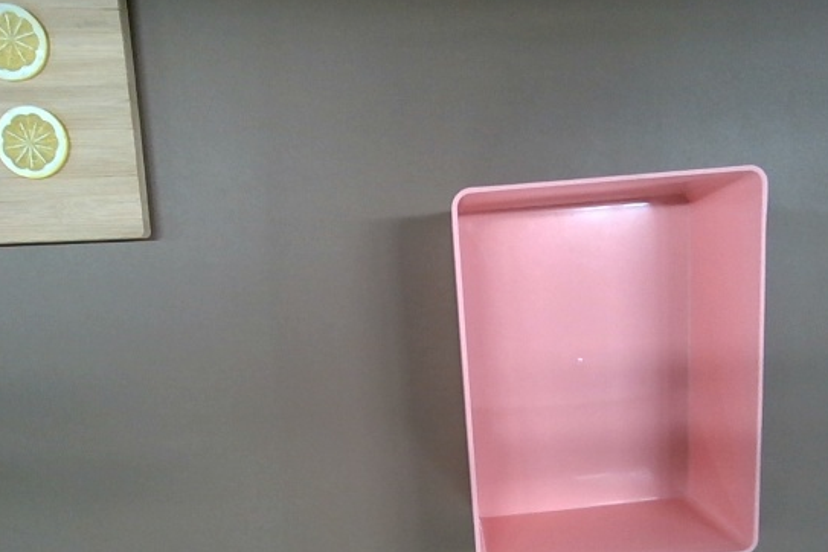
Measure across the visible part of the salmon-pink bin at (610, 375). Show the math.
Physical span ≈ 25.1 cm
Opposite edges: (464, 385), (762, 364)
Apparent span = √((762 − 464)² + (385 − 364)²) = 299 px
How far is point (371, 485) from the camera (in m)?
0.580
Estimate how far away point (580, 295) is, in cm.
55.2
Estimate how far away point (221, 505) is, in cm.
57.7
